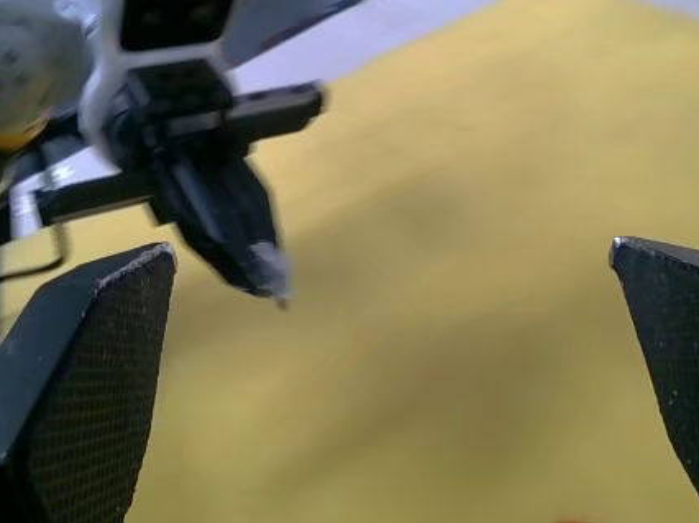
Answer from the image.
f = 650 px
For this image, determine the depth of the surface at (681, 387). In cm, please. 8.7 cm
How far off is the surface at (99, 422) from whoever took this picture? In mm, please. 72 mm
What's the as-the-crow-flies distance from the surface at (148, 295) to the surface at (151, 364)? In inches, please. 0.4 in
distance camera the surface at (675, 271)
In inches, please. 3.4 in
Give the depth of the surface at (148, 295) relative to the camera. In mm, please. 92 mm
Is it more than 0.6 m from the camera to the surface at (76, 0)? no
